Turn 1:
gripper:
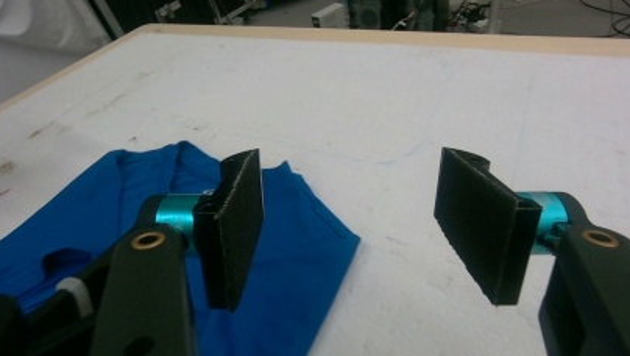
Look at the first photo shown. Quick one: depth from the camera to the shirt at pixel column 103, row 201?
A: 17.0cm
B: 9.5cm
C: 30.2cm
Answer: C
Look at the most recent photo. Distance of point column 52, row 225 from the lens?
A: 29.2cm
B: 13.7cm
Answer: A
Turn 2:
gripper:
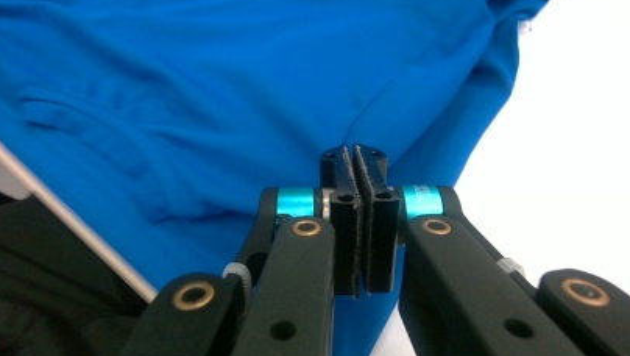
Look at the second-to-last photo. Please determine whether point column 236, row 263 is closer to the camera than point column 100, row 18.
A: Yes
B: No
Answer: A
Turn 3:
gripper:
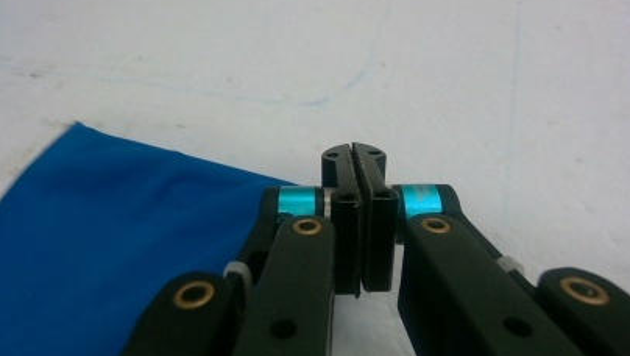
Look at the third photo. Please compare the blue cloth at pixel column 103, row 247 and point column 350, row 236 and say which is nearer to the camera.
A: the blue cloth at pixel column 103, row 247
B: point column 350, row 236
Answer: B
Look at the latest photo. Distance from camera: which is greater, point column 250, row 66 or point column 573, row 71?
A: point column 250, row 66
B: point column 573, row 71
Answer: A
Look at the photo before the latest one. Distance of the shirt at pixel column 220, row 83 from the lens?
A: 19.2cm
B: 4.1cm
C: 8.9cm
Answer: A
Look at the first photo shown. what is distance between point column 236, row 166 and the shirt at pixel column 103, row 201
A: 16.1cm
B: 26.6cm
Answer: B
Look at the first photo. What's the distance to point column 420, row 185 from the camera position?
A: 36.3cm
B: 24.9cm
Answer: B
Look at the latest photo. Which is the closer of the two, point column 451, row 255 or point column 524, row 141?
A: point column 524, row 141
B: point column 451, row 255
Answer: B
